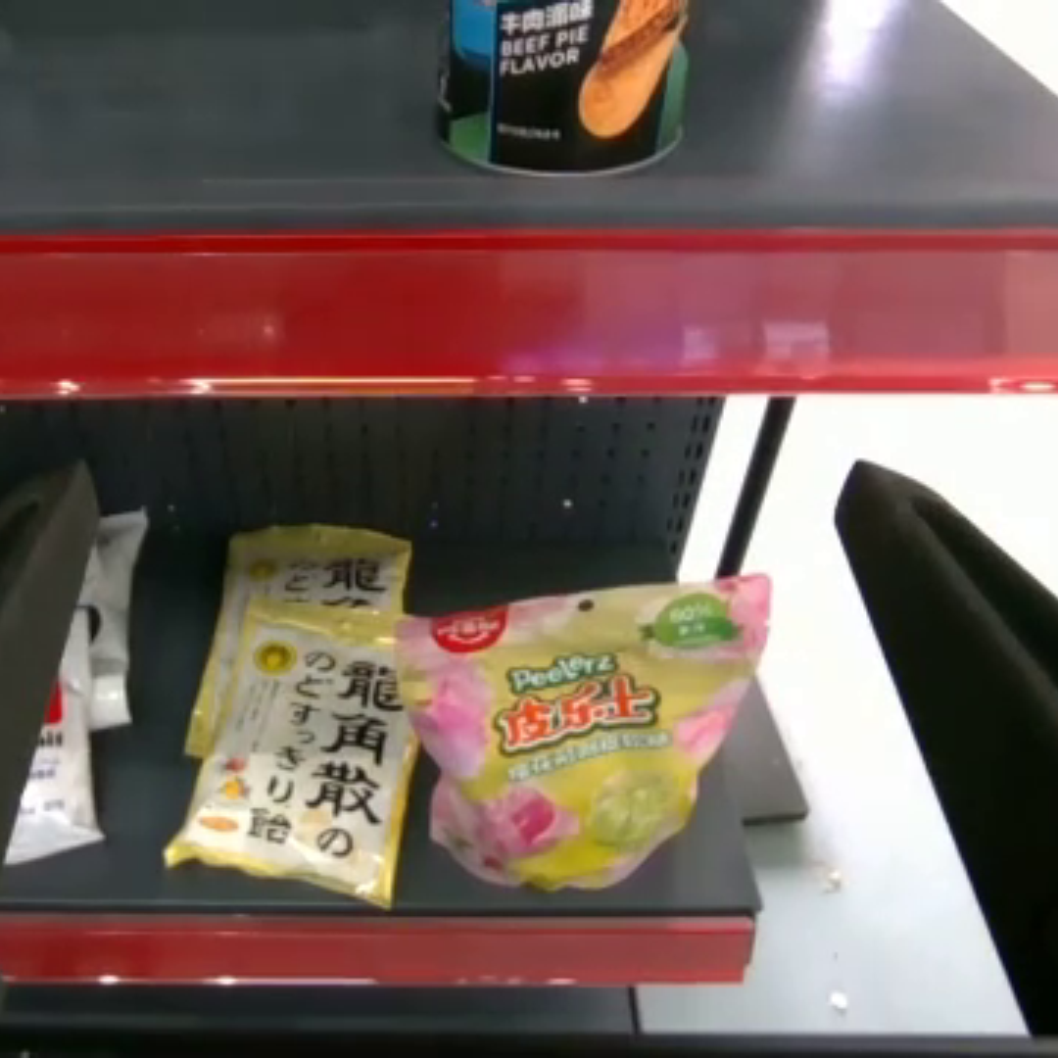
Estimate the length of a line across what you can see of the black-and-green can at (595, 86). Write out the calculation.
Real span ~ 6.0 cm
Edges: (439, 86), (683, 86)
Span in the image = 683 - 439 = 244 px
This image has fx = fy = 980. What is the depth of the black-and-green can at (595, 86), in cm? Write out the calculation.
Depth = focal length * real span / span in the image = 980 * 6.0 / 244 = 24.1 cm
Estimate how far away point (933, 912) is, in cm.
106.1
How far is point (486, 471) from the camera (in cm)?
71.6
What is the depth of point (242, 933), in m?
0.553
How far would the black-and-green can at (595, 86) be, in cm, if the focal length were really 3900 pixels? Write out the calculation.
Depth = focal length * real span / span in the image = 3900 * 6.0 / 244 = 95.9 cm
